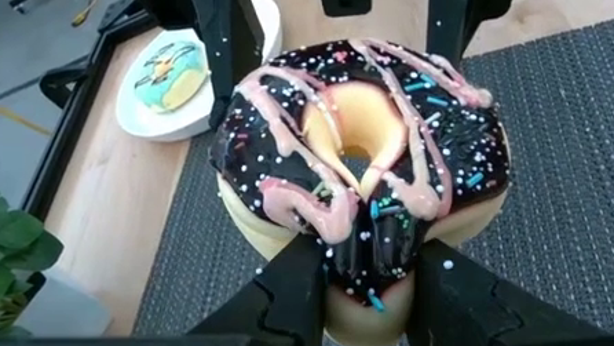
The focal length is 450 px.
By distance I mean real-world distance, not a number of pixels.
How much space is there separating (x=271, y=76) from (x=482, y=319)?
0.073m

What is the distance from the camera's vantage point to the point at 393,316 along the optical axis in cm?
8.9

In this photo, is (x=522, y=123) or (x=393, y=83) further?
(x=522, y=123)

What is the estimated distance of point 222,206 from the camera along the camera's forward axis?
0.349 meters

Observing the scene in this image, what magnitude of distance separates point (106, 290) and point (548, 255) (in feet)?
1.026

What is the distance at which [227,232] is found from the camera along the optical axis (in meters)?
0.332

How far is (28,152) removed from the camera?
246.8 cm

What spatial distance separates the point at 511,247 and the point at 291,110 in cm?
18.2

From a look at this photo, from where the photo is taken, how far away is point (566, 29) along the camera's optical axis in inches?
11.68

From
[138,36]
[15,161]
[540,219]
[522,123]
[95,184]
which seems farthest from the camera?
[15,161]

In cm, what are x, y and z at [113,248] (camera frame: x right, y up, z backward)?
(-16.2, -6.3, -37.8)

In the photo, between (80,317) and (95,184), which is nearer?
(80,317)

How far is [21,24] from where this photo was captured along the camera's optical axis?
3.860 meters

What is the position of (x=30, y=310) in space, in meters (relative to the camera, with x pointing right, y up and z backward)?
(-0.170, -0.085, -0.279)

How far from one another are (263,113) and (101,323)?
11.40 inches

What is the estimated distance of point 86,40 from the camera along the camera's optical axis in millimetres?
3017

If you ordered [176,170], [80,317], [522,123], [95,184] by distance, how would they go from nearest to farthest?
[522,123]
[80,317]
[176,170]
[95,184]

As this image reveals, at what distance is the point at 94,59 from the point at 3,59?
3.731 metres

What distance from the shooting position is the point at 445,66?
107 mm

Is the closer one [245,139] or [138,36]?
[245,139]

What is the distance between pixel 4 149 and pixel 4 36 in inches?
72.36

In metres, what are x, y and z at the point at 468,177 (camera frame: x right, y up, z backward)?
(0.035, -0.001, -0.095)

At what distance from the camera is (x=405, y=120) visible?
0.323ft
